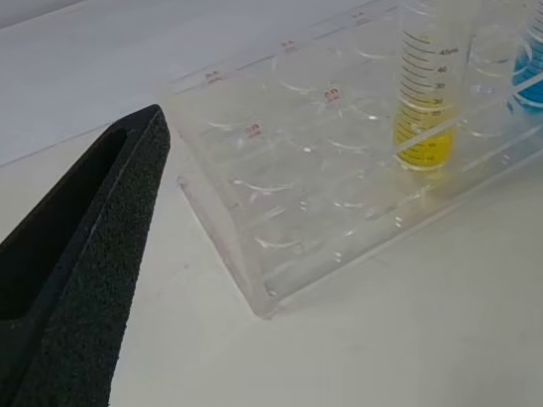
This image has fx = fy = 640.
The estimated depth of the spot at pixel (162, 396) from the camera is 27.4 centimetres.
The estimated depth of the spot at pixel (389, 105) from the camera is 34.9 centimetres.
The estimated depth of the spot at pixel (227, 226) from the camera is 31.5 centimetres.
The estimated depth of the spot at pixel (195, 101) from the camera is 36.4 centimetres.
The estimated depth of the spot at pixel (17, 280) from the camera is 8.7 centimetres.
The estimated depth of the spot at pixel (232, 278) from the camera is 30.1 centimetres.
